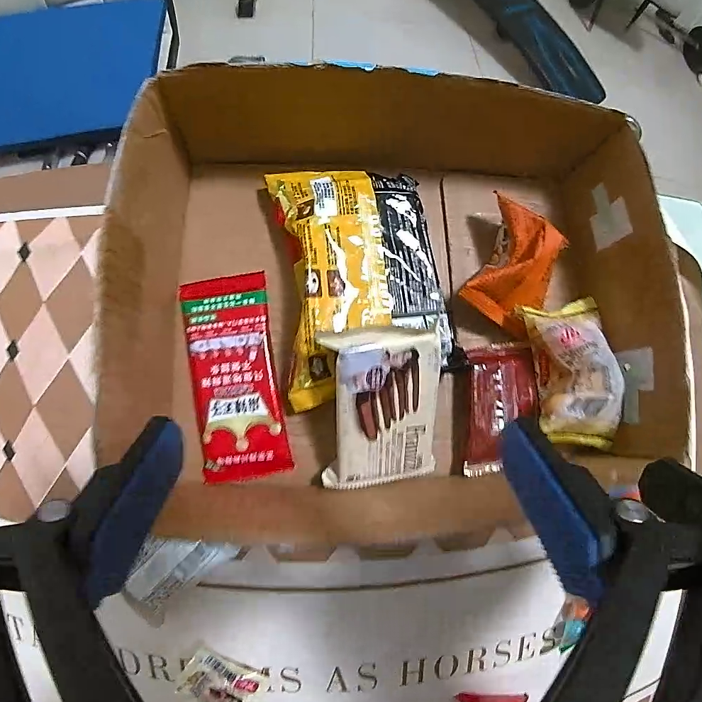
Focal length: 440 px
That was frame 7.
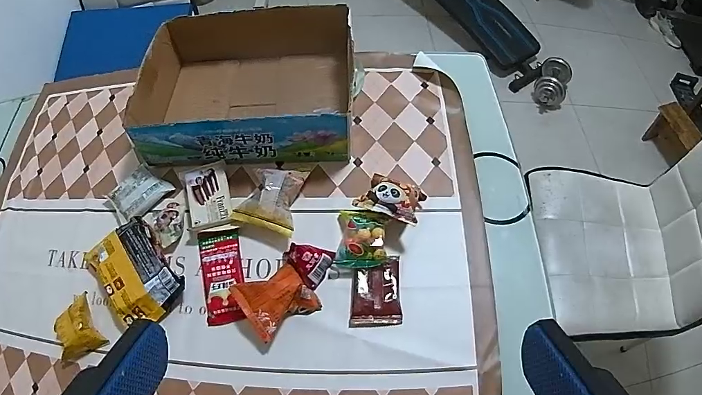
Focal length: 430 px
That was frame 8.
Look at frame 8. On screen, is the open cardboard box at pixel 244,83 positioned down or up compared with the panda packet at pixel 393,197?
Up.

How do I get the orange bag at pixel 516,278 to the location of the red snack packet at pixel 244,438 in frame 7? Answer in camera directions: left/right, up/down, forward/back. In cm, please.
17.7 centimetres left / 10.2 centimetres down / 1.0 centimetres back.

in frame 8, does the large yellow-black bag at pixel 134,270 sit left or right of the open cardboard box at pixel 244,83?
Left.

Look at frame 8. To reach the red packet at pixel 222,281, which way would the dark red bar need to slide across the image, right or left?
Left.

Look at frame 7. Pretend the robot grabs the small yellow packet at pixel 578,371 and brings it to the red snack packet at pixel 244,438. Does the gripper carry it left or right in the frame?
Left.

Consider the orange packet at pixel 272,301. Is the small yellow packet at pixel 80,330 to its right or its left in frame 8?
Left.

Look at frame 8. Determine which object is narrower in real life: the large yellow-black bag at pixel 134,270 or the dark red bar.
The dark red bar.

